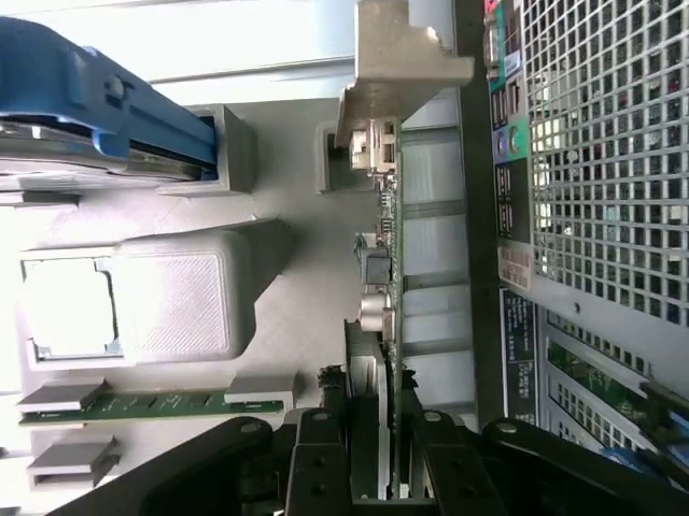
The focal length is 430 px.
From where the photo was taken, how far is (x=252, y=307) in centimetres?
10.6

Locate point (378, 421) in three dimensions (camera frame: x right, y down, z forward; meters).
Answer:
(0.010, 0.045, 0.119)

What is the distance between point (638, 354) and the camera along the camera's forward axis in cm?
12.0

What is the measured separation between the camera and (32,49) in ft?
0.244

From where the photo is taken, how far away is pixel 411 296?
0.242 metres

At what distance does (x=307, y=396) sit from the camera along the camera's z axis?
24.3cm

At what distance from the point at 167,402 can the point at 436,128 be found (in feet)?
0.682

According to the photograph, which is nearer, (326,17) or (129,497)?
(129,497)

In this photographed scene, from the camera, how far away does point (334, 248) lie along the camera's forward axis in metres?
0.232

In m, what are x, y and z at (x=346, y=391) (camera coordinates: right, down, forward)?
(0.001, 0.039, 0.129)

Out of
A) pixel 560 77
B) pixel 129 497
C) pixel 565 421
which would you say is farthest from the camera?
pixel 565 421

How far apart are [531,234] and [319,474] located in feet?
0.470

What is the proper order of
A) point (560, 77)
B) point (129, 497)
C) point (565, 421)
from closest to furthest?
point (129, 497) → point (560, 77) → point (565, 421)

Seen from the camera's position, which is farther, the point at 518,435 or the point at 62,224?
the point at 62,224

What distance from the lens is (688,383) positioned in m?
0.104

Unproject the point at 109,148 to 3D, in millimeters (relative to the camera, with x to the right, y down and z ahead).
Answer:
(-57, -28, 102)

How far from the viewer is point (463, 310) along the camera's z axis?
242 millimetres

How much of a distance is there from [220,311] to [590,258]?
0.120m

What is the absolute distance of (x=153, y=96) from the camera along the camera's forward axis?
12.6 centimetres

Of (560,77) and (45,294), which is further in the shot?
(45,294)

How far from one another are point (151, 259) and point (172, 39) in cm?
18.2

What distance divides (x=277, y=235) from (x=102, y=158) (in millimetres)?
103

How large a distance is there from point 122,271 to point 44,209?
179 mm
